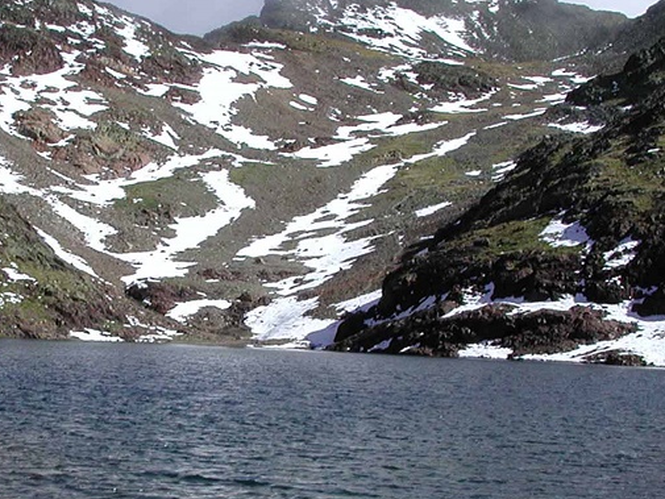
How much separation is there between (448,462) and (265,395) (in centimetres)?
2591

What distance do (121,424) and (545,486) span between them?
1958 centimetres

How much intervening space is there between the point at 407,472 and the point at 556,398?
3410 centimetres

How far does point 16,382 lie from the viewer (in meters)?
56.5

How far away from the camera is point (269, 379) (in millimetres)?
73219

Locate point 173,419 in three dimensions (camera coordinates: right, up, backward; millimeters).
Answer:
(-7997, -8547, -44235)

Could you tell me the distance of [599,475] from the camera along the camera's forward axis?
34.4 metres

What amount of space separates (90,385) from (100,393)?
478 cm

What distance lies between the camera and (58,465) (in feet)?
97.7

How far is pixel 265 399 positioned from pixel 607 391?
28174 mm

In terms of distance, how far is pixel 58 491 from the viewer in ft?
84.2

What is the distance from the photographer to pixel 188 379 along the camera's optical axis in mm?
68212

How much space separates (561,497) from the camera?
98.1 ft

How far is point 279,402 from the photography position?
184ft

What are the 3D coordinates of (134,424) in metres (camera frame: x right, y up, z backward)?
(-9.33, -8.29, -41.43)

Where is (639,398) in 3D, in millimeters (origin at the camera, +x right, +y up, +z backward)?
(21225, -10557, -65724)

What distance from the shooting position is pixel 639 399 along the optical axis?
64.8 m

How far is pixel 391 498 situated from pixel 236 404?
25.9 m
